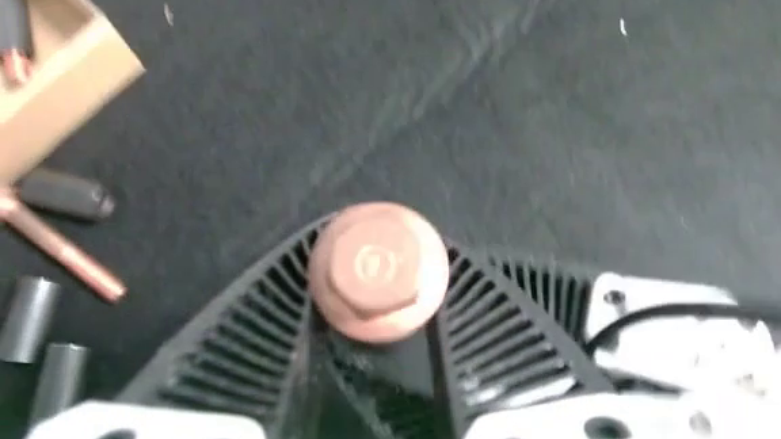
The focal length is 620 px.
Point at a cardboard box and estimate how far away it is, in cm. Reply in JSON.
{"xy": [86, 63], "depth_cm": 25.9}
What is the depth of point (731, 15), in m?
0.319
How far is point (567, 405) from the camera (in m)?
0.078
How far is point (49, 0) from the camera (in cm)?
29.6
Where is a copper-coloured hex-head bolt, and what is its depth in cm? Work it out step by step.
Location: (377, 259)
Edge pixels: (379, 202), (379, 342)
Size in pixels = 342 - 202 = 140 px
Real size ≈ 2.4 cm
Depth = focal length * real size / size in pixels = 620 * 2.4 / 140 = 10.6 cm
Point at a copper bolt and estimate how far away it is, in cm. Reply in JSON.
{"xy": [68, 259], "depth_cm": 25.1}
